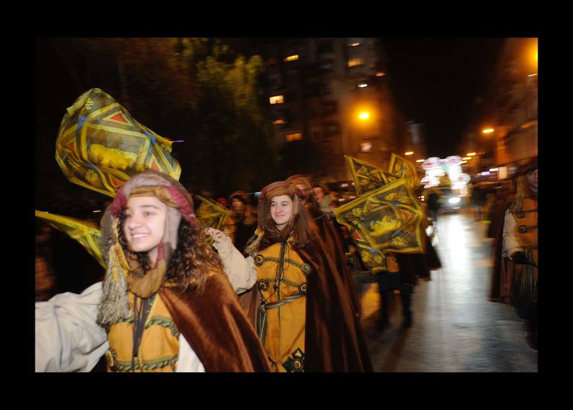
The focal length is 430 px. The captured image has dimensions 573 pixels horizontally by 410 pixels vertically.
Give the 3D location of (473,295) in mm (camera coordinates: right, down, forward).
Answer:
(2996, 1449, 6910)

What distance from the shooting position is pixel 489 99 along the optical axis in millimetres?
9812

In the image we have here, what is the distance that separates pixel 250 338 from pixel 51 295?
1824mm

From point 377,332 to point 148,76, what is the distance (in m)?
4.53

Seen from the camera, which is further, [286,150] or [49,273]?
[286,150]

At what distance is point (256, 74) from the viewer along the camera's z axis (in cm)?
585

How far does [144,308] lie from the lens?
7.79ft

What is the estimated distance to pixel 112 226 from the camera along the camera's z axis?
8.23 ft

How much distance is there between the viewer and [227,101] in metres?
6.56

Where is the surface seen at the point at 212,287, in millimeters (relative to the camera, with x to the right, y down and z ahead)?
(-417, 466, 2445)

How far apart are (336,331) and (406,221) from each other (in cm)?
121

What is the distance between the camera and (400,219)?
3.85 m

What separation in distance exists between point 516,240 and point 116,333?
391 cm

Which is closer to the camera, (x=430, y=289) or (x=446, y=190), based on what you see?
(x=430, y=289)

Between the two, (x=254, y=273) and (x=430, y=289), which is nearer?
(x=254, y=273)

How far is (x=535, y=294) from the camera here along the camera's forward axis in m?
4.30

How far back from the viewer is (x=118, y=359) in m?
2.38

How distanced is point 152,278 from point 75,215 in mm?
2322

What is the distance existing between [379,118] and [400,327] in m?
21.1

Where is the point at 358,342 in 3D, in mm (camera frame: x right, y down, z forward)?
(557, 1055, 3322)

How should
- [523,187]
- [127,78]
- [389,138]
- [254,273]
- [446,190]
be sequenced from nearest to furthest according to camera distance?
[254,273], [523,187], [127,78], [446,190], [389,138]

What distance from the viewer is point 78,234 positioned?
2.67 meters

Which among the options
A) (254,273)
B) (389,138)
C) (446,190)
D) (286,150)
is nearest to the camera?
(254,273)
